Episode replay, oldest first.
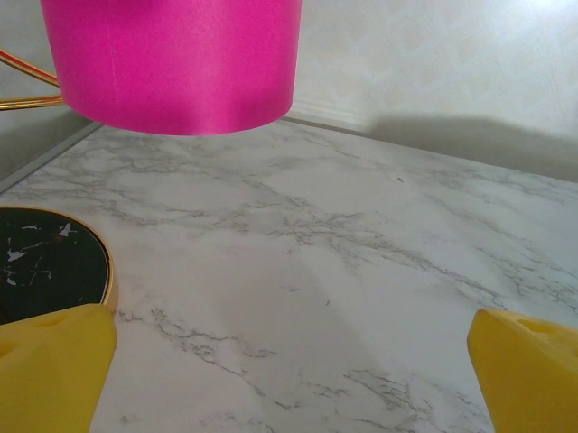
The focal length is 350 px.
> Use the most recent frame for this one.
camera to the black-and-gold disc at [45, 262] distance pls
20.6 cm
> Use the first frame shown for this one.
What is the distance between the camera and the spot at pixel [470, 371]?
21.5 cm
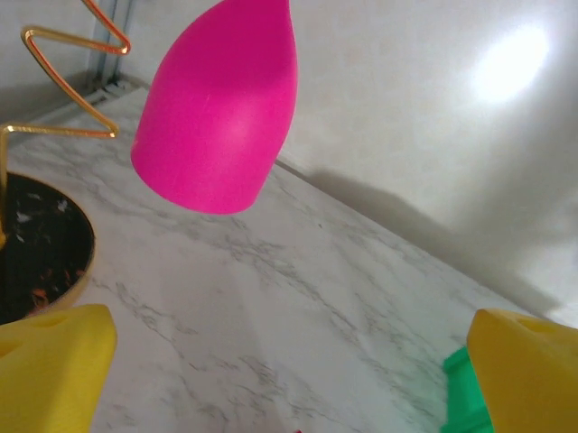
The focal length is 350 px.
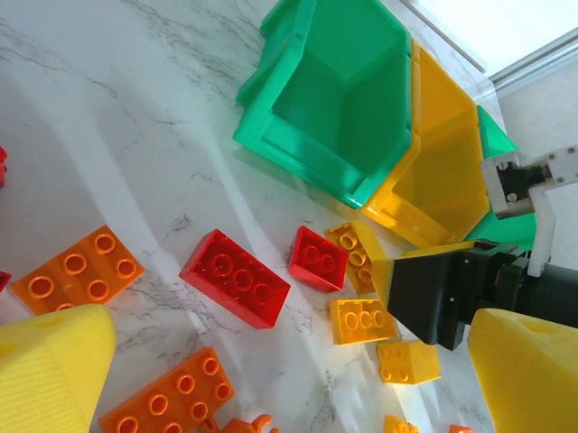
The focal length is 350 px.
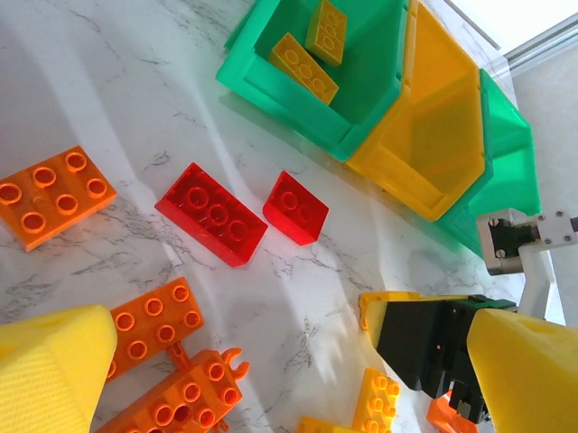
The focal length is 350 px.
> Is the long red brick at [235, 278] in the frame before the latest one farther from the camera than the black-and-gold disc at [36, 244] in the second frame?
no
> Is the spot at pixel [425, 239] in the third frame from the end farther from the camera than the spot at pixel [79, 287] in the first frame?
yes
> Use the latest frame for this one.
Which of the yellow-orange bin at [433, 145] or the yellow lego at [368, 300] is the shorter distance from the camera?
the yellow lego
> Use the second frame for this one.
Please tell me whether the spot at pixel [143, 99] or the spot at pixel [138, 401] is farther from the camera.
the spot at pixel [143, 99]
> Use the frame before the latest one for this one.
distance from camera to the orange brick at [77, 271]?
16.1 cm
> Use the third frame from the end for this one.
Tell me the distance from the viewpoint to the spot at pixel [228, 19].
16.1 cm
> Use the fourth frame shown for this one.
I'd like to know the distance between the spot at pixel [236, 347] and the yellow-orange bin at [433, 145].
29.2 cm
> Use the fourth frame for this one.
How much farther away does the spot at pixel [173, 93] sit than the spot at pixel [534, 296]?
5.1 cm
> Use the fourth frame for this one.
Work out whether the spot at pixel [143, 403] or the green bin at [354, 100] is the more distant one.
the green bin at [354, 100]
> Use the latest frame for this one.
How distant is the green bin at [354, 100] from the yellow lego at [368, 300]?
16.5 cm
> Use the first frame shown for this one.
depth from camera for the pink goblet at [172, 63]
9.4 cm
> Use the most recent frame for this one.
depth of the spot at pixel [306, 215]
25.8 cm
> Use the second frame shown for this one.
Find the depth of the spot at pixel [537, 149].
49.8 cm
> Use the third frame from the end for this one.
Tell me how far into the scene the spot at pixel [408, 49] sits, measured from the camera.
45.5 cm
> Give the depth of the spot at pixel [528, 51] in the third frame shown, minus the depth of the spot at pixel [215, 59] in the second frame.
54.2 cm
